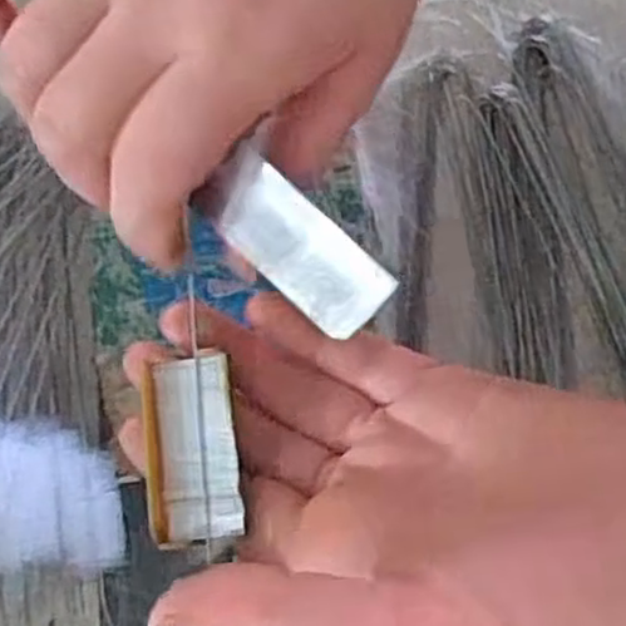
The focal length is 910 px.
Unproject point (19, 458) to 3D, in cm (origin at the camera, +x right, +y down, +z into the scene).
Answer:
(-10.0, 5.0, 31.5)

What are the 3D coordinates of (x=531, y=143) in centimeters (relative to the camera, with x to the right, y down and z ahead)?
(9.8, -7.6, 40.7)

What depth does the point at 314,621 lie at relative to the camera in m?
0.183

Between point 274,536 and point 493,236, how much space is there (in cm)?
21.0

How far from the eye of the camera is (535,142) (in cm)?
40.7

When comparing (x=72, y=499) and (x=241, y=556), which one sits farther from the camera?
(x=72, y=499)

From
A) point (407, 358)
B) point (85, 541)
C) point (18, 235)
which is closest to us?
point (407, 358)

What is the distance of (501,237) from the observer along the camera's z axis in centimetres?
39.8

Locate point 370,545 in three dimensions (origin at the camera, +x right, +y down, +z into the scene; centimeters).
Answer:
(1.3, 5.4, 21.7)

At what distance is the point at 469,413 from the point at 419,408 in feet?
0.042

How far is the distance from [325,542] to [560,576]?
0.060 m

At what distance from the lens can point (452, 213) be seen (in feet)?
1.314

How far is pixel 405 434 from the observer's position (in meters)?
0.237

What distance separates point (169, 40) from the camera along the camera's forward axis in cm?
20.1

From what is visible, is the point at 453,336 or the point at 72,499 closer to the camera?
the point at 72,499

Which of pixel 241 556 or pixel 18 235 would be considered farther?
pixel 18 235

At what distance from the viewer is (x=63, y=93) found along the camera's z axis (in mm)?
205

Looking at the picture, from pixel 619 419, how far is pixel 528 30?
25.5 centimetres

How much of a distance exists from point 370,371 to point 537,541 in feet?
0.244

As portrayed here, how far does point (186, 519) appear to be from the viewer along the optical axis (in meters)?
0.237

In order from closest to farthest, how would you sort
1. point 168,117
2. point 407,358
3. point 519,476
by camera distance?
point 168,117
point 519,476
point 407,358

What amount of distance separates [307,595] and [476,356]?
8.62 inches

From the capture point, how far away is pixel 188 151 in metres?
0.203
